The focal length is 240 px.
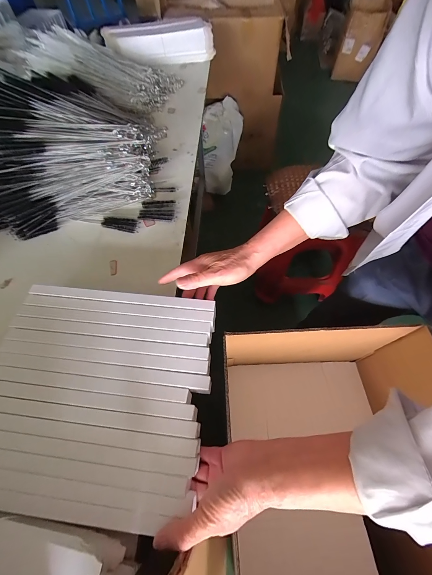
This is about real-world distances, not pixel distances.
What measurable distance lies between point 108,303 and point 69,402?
14.7 cm

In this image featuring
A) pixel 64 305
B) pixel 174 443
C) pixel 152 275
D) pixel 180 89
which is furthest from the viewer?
pixel 180 89

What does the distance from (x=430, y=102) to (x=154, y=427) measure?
16.88 inches

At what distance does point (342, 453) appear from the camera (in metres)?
0.243

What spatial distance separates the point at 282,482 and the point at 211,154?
1.425m

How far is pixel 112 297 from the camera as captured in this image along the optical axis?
398mm

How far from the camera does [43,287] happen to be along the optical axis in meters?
0.410

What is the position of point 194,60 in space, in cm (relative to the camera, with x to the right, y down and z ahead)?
(-7.8, -83.6, 89.7)

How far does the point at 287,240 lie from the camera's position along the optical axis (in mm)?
372

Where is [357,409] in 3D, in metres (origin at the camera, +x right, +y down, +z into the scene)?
(0.394, 0.341, 0.680)

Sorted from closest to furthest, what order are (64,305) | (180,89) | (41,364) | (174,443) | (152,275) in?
(174,443), (41,364), (64,305), (152,275), (180,89)

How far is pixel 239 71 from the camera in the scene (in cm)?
101.9

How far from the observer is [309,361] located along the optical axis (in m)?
0.759

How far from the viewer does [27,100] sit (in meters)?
0.515

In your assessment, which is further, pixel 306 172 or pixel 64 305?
pixel 306 172

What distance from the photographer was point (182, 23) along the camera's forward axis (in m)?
0.887

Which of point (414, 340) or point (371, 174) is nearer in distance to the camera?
point (371, 174)

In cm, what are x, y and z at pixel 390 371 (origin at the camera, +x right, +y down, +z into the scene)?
(43.3, 20.9, 60.8)

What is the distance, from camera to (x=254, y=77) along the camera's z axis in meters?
1.073

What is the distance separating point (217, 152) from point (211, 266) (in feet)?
3.935

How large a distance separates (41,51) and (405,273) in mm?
1115

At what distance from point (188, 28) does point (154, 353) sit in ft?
3.740

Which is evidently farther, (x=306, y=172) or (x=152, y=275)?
(x=306, y=172)
